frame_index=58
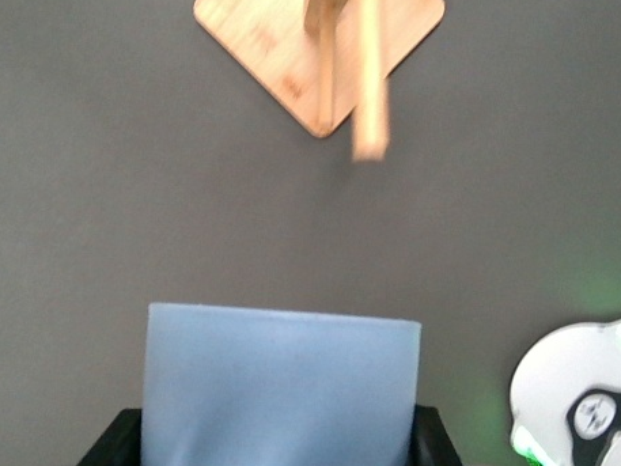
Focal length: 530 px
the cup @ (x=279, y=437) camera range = 123 mm
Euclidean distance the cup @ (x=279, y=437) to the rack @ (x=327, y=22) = 366 mm
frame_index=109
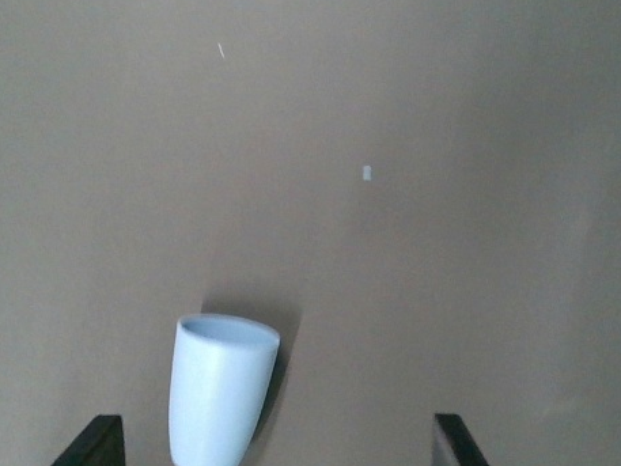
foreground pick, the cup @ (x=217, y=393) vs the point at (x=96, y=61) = The cup @ (x=217, y=393)
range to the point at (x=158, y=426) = 428 mm
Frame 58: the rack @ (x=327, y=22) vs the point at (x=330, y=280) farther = The point at (x=330, y=280)
